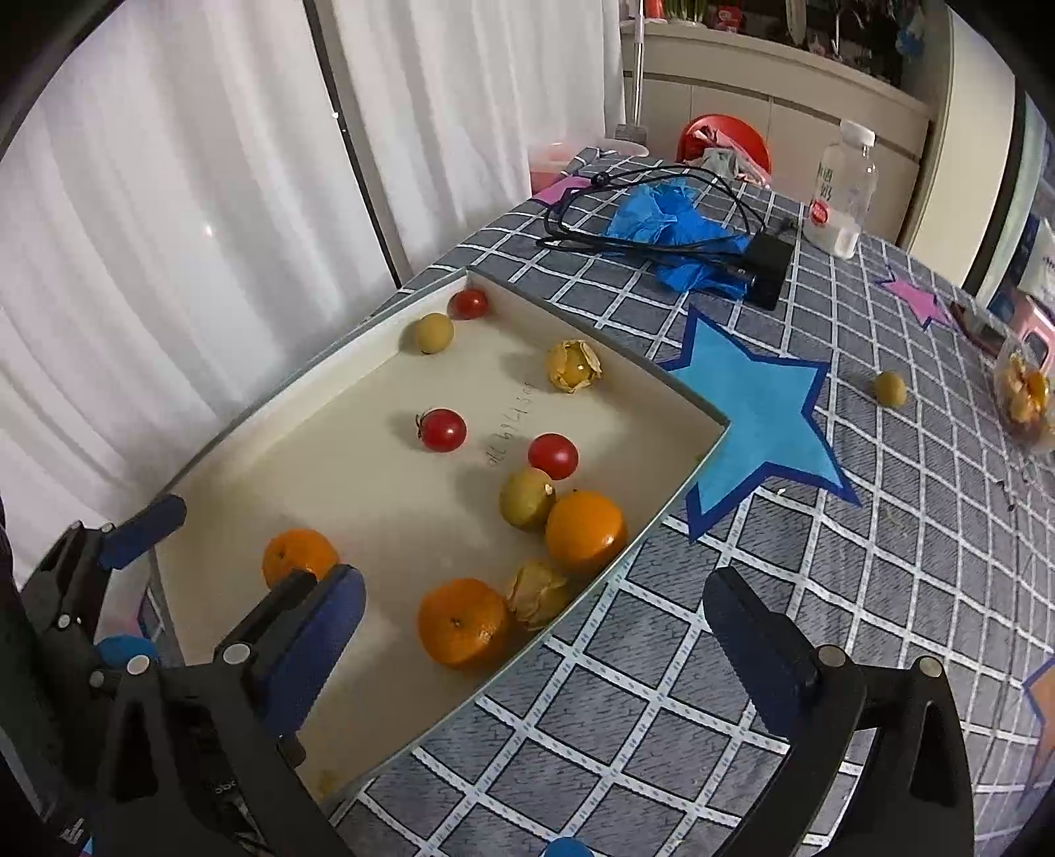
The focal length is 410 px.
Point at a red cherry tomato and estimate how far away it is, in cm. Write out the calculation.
Position in the image: (551, 453)
Edge pixels: (532, 442), (575, 468)
Span in the image = √((575 − 532)² + (468 − 442)²) = 50 px
True span ≈ 2.5 cm
Depth = focal length × true span / span in the image = 410 × 2.5 / 50 = 20.5 cm
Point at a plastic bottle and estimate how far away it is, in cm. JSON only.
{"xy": [829, 215], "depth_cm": 29.0}
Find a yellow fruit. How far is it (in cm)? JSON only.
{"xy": [434, 331], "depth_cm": 24.9}
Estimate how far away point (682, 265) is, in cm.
27.3
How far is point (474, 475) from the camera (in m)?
0.208
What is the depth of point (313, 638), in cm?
7.1
